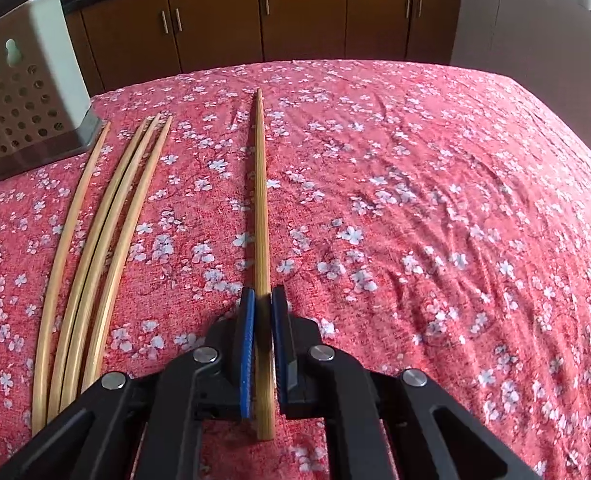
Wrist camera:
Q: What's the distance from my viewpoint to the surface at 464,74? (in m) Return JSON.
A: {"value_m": 0.330}
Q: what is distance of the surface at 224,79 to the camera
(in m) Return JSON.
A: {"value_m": 0.266}
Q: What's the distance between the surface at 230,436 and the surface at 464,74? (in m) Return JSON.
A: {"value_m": 0.472}
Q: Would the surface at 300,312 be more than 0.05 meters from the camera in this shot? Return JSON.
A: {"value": true}
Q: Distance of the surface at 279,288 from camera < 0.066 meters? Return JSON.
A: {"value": false}
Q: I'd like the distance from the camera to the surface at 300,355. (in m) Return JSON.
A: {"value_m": 0.079}
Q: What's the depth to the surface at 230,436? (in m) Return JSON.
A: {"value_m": 0.093}
